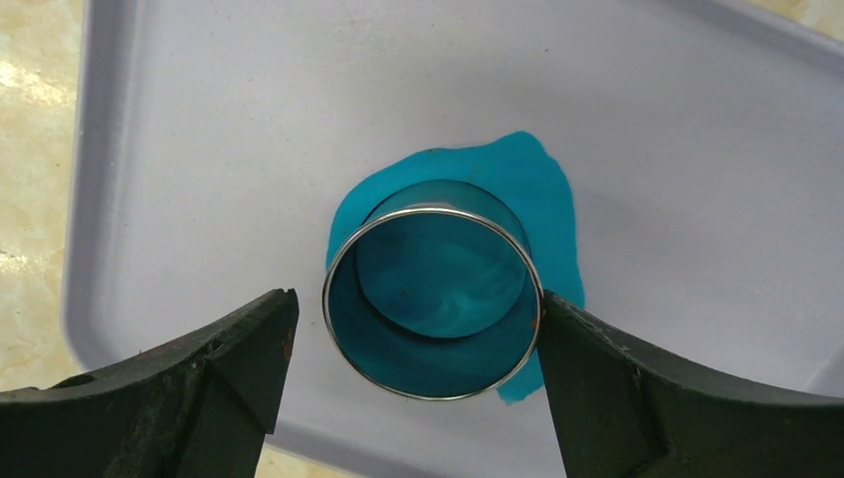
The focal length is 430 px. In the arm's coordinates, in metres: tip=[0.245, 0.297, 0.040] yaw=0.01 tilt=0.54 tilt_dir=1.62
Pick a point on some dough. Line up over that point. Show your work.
Dough: pixel (552, 214)
Going straight down, the gripper lands at: (413, 279)
Offset right in the picture ≈ 0.052 m
Offset up in the picture ≈ 0.025 m
Picture right, in the arm's axes = (cos(yaw), sin(yaw)) = (cos(0.01), sin(0.01)) = (1.000, 0.010)
Picture up, in the arm's axes = (-sin(yaw), cos(yaw)) = (-0.010, 1.000)
Move = offset right · picture right + offset up · picture up = 0.052 · (1.000, 0.010) + 0.025 · (-0.010, 1.000) = (0.052, 0.026) m
New position = tip + move = (0.245, 0.297) + (0.052, 0.026) = (0.297, 0.323) m
Length of the move = √(0.052² + 0.026²) = 0.058 m
Lined up already (within 0.02 m)? 0.058 ≥ 0.02, so no
